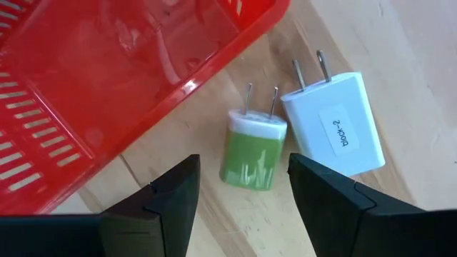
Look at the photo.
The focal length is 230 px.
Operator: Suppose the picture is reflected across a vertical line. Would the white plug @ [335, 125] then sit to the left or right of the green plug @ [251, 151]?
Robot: Left.
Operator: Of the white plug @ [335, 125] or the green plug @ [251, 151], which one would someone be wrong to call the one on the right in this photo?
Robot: The green plug.
